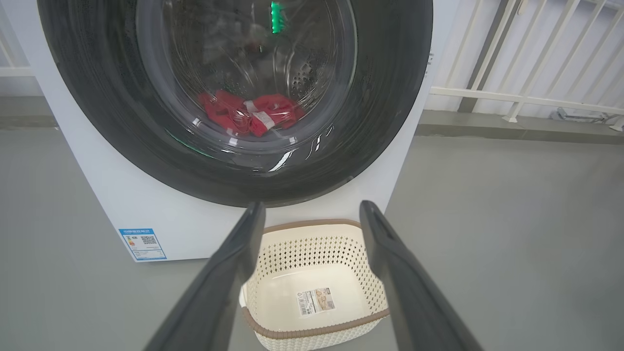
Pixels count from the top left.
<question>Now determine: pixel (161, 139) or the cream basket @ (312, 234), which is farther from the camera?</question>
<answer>Comparing the cream basket @ (312, 234) and pixel (161, 139), the more distant object is the cream basket @ (312, 234).</answer>
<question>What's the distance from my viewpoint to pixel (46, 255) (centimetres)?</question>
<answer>The camera sees pixel (46, 255) at a depth of 49 centimetres.</answer>
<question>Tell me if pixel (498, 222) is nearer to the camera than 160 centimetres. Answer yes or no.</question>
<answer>yes</answer>
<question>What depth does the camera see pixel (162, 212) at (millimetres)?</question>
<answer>From the lens, pixel (162, 212) is about 463 millimetres away.</answer>
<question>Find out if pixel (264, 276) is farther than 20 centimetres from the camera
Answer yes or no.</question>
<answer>yes</answer>
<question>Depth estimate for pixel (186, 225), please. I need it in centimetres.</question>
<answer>Measured from the camera, pixel (186, 225) is 49 centimetres away.</answer>
